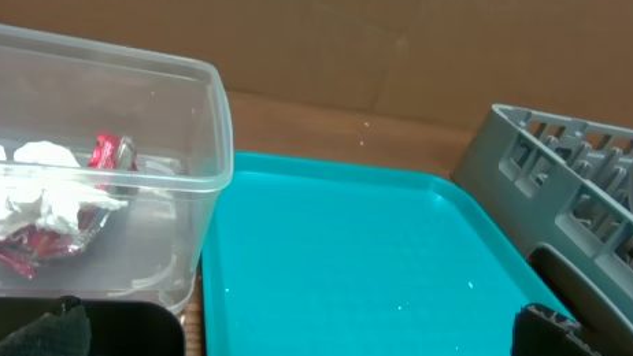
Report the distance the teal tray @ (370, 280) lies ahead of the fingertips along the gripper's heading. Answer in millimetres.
roughly 212 millimetres

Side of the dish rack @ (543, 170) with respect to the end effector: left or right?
right

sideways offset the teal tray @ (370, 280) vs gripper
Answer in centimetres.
right 5.6 centimetres

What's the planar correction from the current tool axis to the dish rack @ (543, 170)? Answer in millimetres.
right 246 millimetres, down 132 millimetres

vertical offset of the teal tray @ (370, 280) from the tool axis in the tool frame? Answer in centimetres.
down 17.1 centimetres

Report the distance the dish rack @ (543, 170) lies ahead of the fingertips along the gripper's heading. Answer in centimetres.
roughly 33.3 centimetres

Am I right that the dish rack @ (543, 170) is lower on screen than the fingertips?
no

